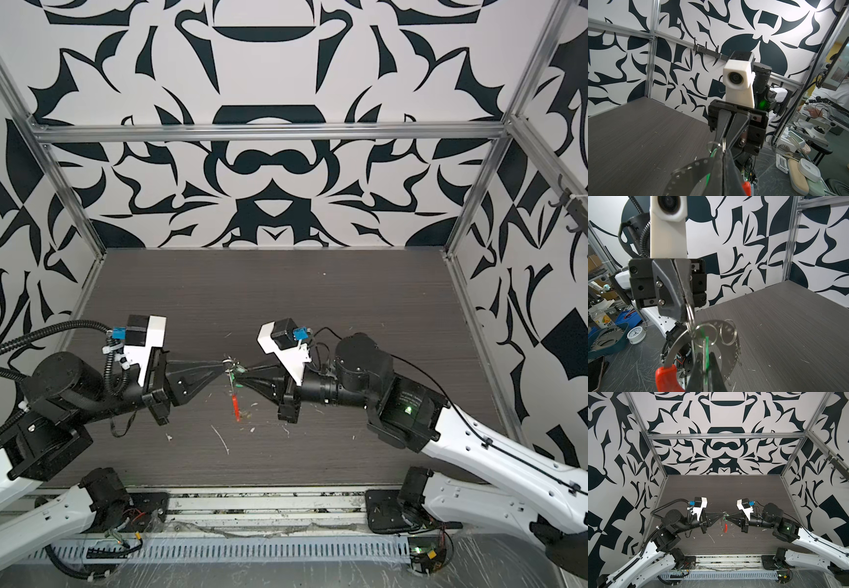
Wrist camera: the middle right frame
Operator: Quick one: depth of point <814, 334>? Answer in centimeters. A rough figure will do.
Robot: 49 cm.
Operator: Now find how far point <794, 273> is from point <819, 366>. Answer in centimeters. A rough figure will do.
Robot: 57 cm.
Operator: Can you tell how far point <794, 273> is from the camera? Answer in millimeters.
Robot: 815 mm.
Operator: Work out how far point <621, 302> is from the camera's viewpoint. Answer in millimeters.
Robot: 950 mm.
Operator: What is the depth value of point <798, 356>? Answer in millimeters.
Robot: 429 mm.
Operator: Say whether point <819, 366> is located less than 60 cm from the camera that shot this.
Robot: Yes.
